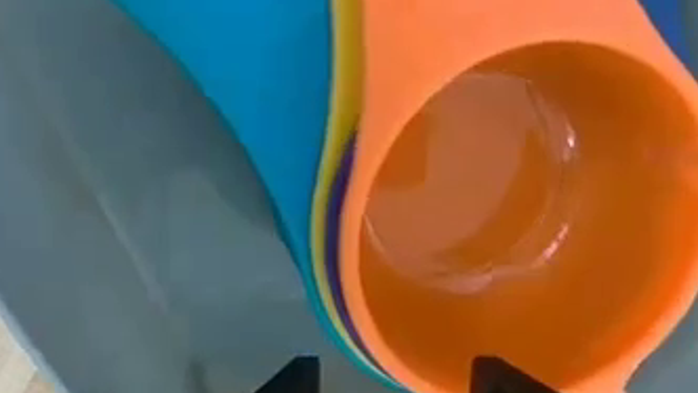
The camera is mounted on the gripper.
**Question:** Of the right or left border of the picture, which does the orange cup seen at (524, 213) sit away from?
**Answer:** left

**Question:** Taking min over x of the image's centre point and the teal cup seen at (177, 5), which would be picked, the centre or the object?
**Answer:** the object

**Question:** After a horizontal flip of the picture, which one should I tell a viewer is the rightmost, the teal cup seen at (177, 5) or the orange cup seen at (524, 213)?
**Answer:** the teal cup

